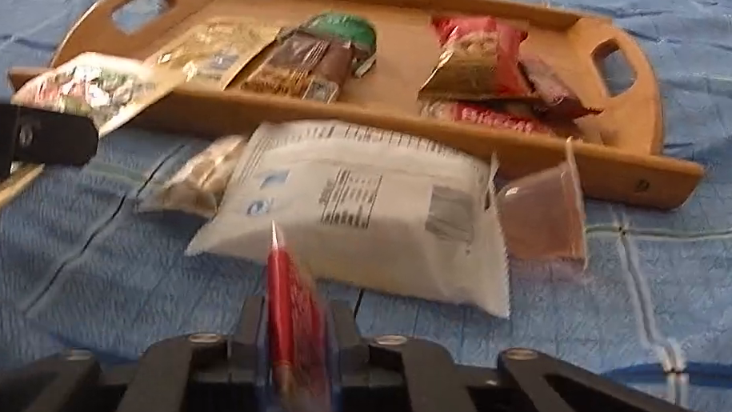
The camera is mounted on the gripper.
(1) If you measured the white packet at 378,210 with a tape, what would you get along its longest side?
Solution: 11.0 centimetres
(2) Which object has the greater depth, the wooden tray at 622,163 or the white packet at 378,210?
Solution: The wooden tray
